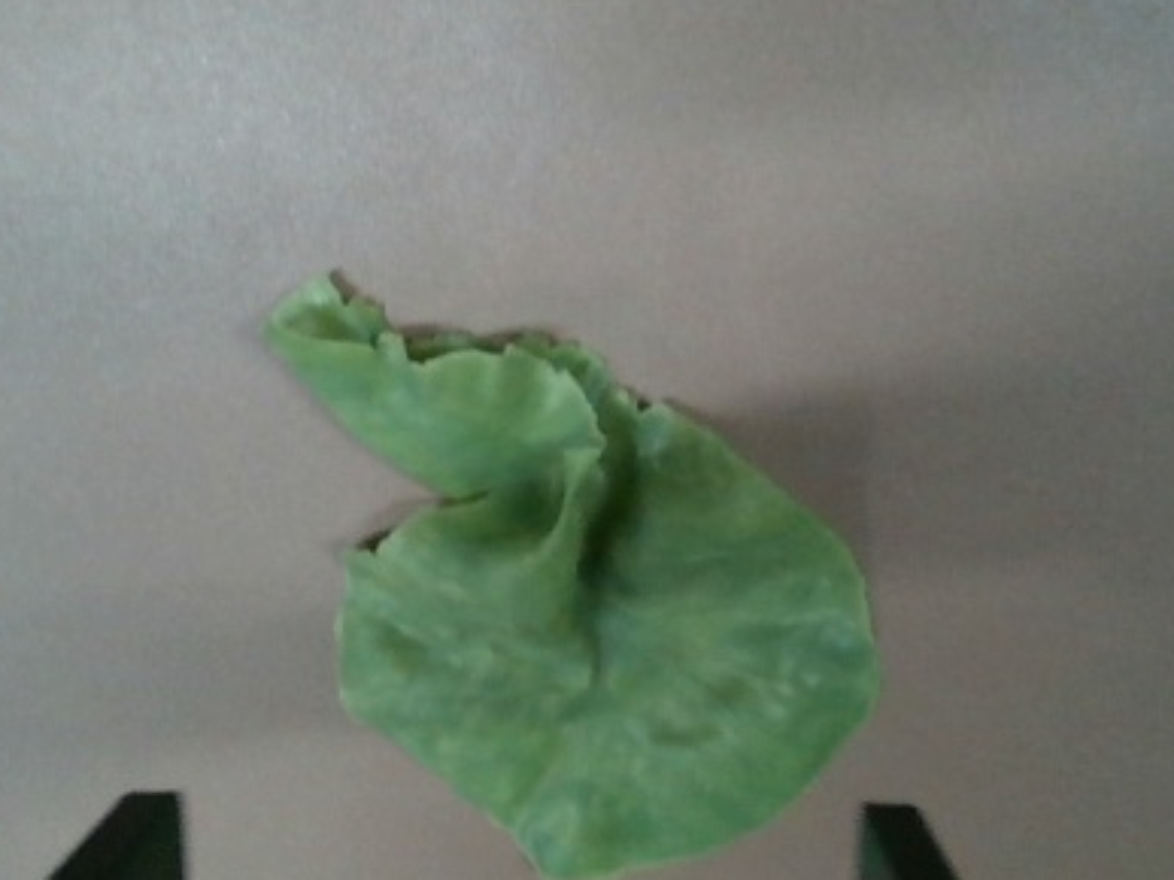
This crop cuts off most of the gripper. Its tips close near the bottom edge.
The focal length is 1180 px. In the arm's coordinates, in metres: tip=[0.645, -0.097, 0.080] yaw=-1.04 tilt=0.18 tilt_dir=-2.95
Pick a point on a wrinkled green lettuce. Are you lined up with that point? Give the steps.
Wrinkled green lettuce: pixel (620, 635)
Going straight down, the gripper lands at: (568, 632)
Offset right in the image ≈ 0.010 m
Offset up in the image ≈ -0.004 m
Image right, in the arm's axes = (cos(yaw), sin(yaw)) = (cos(-1.04), sin(-1.04)) = (0.506, -0.862)
Image up, in the arm's axes = (-sin(yaw), cos(yaw)) = (0.862, 0.506)
Move = offset right × image right + offset up × image up = 0.010 × (0.506, -0.862) + (-0.004) × (0.862, 0.506) = (0.002, -0.011) m
Target = tip + move = (0.645, -0.097) + (0.002, -0.011) = (0.647, -0.108) m
Length of the move = √(0.002² + (-0.011)²) = 0.011 m
Lined up (within 0.02 m)? 0.011 < 0.02, so yes
